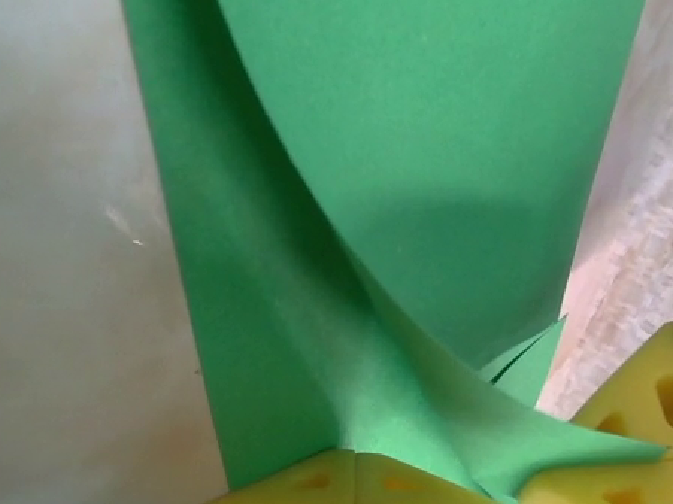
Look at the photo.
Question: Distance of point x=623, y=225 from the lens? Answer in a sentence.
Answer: It's roughly 17.8 centimeters from the lens.

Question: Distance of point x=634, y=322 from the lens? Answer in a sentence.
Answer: It's roughly 27.8 centimeters from the lens.

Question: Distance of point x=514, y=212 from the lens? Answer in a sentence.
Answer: It's roughly 10.4 centimeters from the lens.

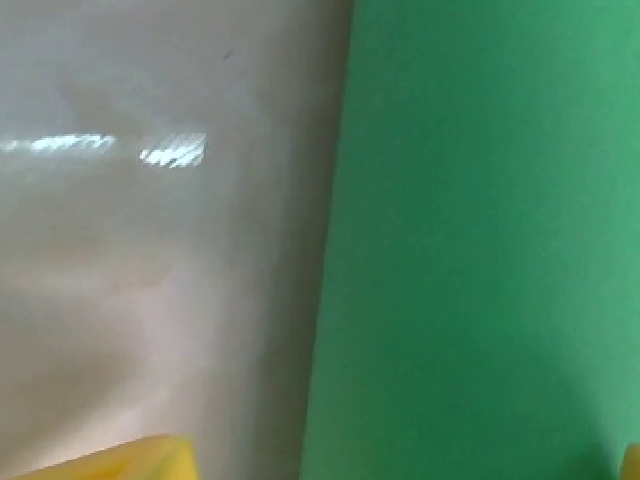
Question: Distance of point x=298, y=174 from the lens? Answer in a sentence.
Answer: It's roughly 11.9 centimeters from the lens.

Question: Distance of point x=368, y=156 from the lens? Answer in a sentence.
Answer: It's roughly 10.5 centimeters from the lens.

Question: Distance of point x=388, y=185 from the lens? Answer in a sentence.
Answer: It's roughly 10.2 centimeters from the lens.

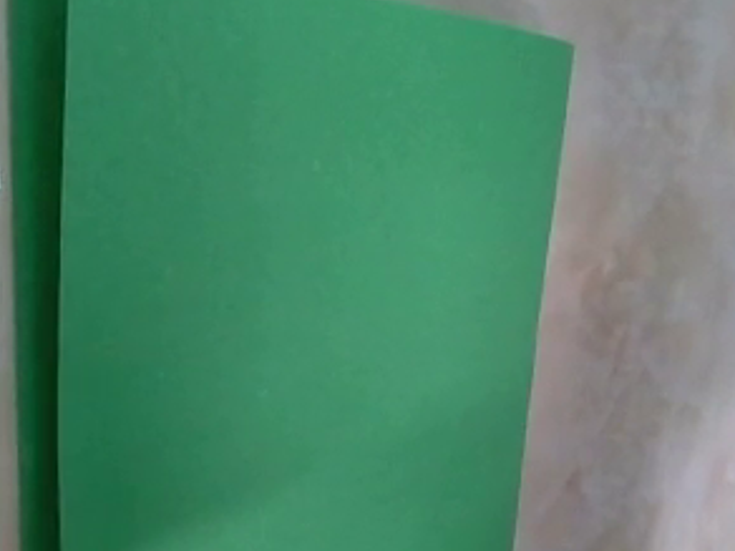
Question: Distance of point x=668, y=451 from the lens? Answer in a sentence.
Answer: It's roughly 23.8 centimeters from the lens.

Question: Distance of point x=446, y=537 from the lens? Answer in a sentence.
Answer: It's roughly 15.0 centimeters from the lens.

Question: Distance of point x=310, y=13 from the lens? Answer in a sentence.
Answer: It's roughly 11.2 centimeters from the lens.

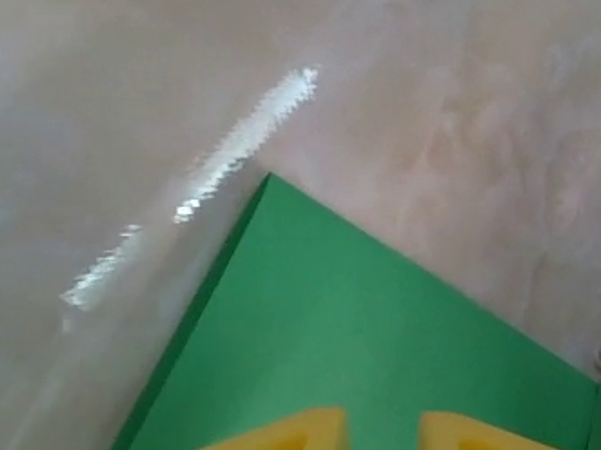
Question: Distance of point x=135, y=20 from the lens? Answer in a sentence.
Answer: It's roughly 13.3 centimeters from the lens.

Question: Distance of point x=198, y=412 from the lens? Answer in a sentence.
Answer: It's roughly 13.1 centimeters from the lens.

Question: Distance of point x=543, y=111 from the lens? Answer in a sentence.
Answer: It's roughly 17.3 centimeters from the lens.

